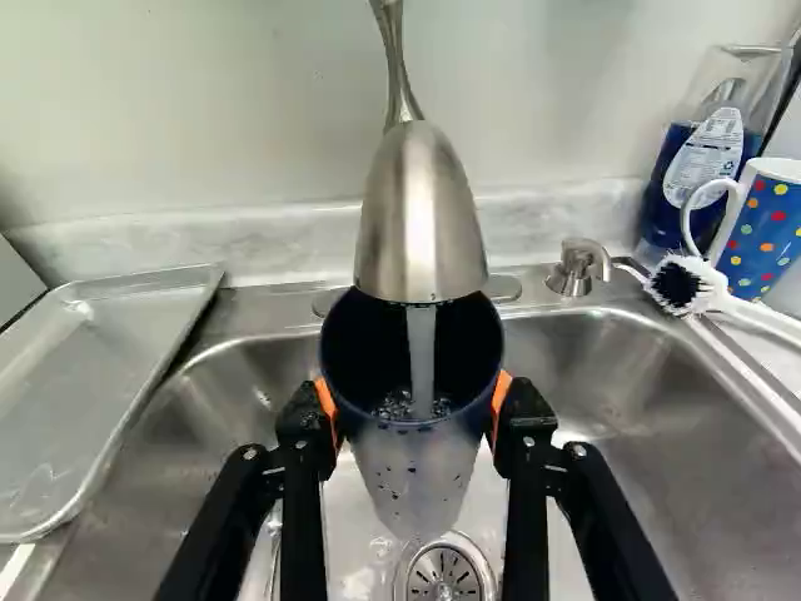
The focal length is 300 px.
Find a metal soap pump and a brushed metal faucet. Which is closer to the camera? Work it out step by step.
Metal soap pump: pixel (577, 269), depth: about 35.8 cm
Brushed metal faucet: pixel (418, 232), depth: about 10.4 cm
Compare the depths: 10.4 < 35.8
Answer: brushed metal faucet
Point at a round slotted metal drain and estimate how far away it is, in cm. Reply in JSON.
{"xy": [446, 575], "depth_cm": 34.4}
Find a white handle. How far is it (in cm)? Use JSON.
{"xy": [685, 214], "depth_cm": 33.3}
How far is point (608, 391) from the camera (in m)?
0.40
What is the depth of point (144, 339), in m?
0.34
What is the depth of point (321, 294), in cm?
39.3
